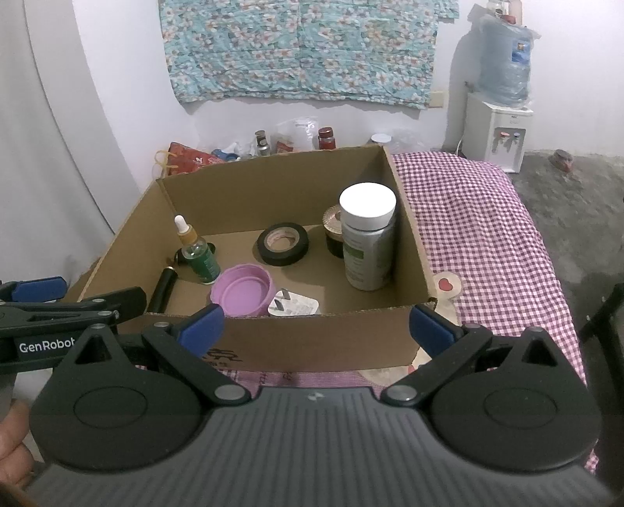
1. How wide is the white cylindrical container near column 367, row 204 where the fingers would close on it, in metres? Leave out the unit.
0.047
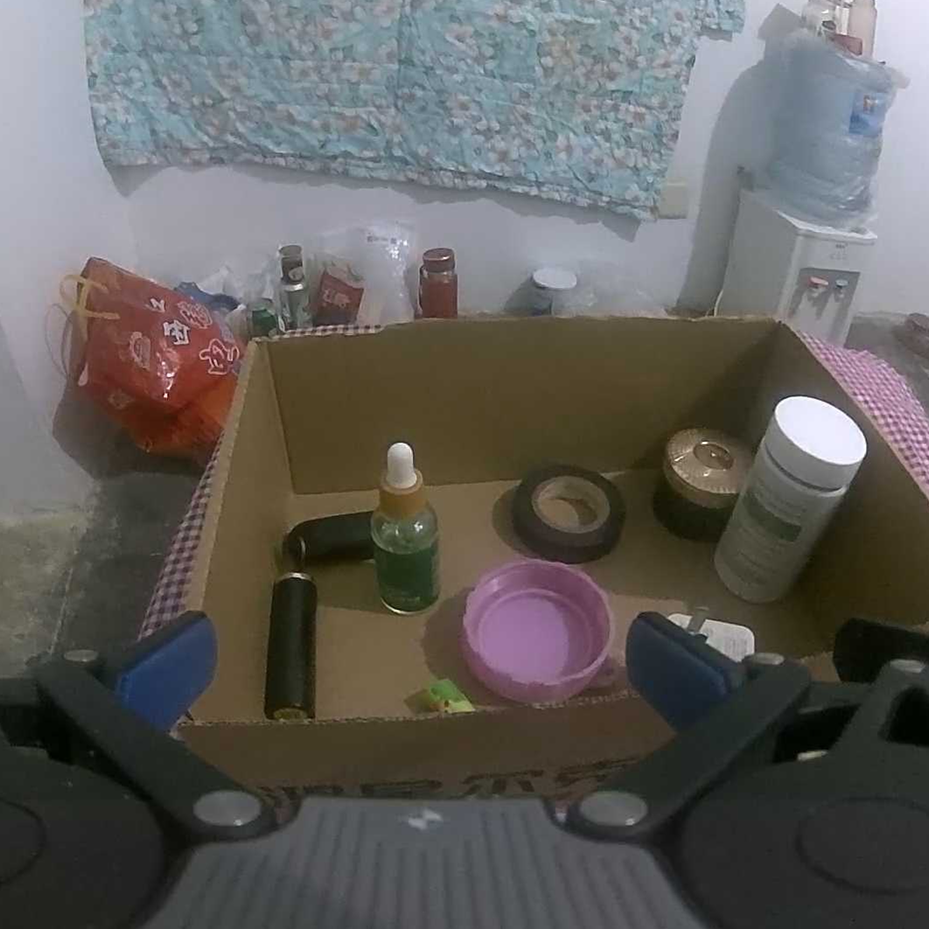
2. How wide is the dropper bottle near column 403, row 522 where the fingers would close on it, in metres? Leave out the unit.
0.033
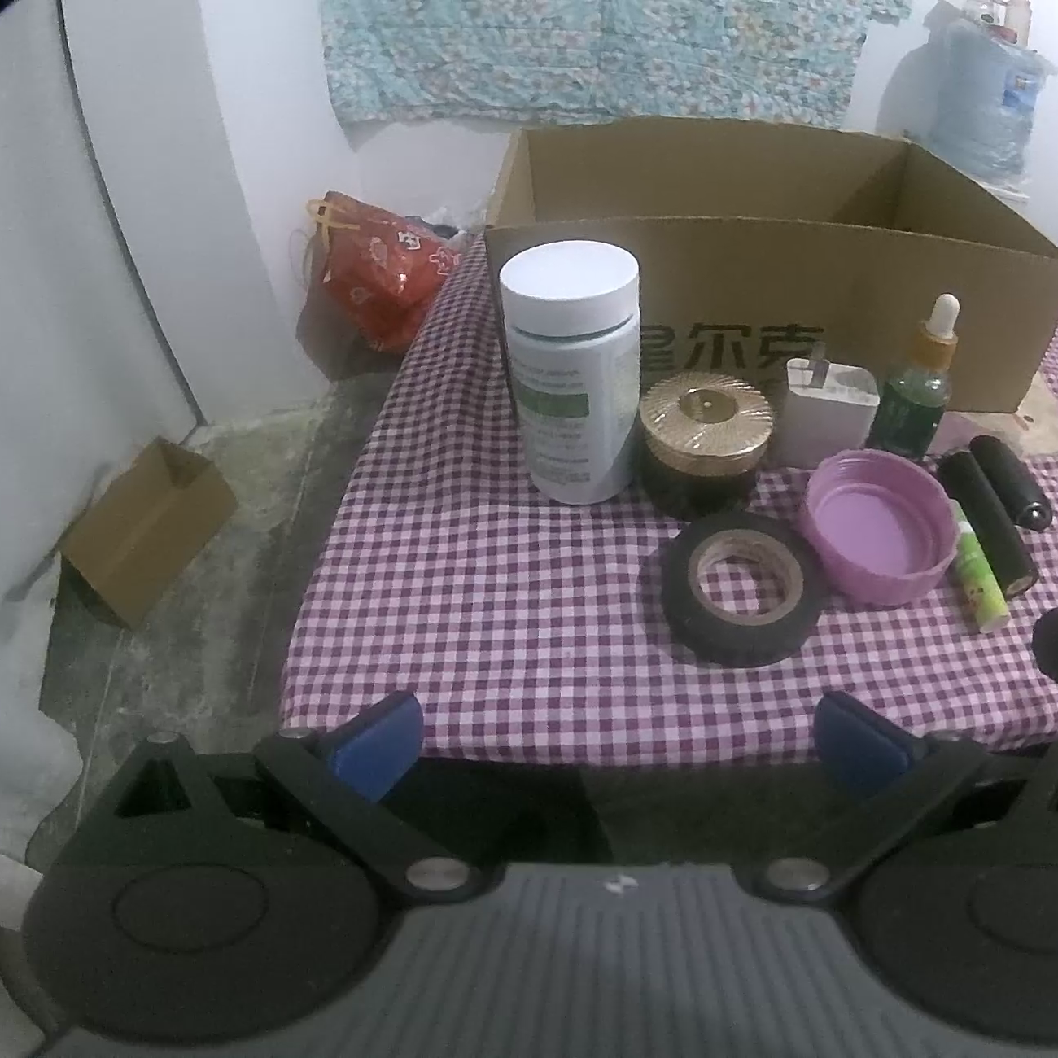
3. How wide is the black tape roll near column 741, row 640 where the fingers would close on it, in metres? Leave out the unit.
0.069
